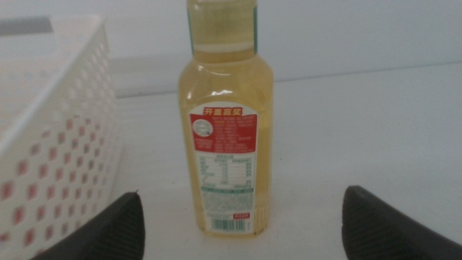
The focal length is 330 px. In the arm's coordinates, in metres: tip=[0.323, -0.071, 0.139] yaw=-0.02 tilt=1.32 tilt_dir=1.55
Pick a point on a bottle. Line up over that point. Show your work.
Bottle: at (227, 137)
Spot straight below the gripper: below the picture
Offset right in the picture ≈ -0.005 m
Offset up in the picture ≈ 0.079 m
Picture right, in the arm's axes = (cos(yaw), sin(yaw)) = (cos(-0.02), sin(-0.02)) = (1.000, -0.020)
Picture up, in the arm's axes = (-sin(yaw), cos(yaw)) = (0.020, 1.000)
Move = offset right × picture right + offset up × picture up = -0.005 × (1.000, -0.020) + 0.079 × (0.020, 1.000) = (-0.003, 0.079) m
Target = tip + move = (0.323, -0.071) + (-0.003, 0.079) = (0.320, 0.008) m
Distance to move = √((-0.003)² + 0.079²) = 0.079 m
Lined up before moving (within 0.02 m)? 0.079 ≥ 0.02, so no
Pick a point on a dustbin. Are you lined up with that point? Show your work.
Dustbin: at (50, 137)
Spot straight below the gripper: below the picture
Offset right in the picture ≈ -0.105 m
Offset up in the picture ≈ 0.071 m
Picture right, in the arm's axes = (cos(yaw), sin(yaw)) = (cos(-0.02), sin(-0.02)) = (1.000, -0.020)
Picture up, in the arm's axes = (-sin(yaw), cos(yaw)) = (0.020, 1.000)
Move = offset right × picture right + offset up × picture up = -0.105 × (1.000, -0.020) + 0.071 × (0.020, 1.000) = (-0.104, 0.073) m
Target = tip + move = (0.323, -0.071) + (-0.104, 0.073) = (0.219, 0.002) m
Distance to move = √((-0.104)² + 0.073²) = 0.127 m
Lined up (within 0.02 m)? 0.127 ≥ 0.02, so no
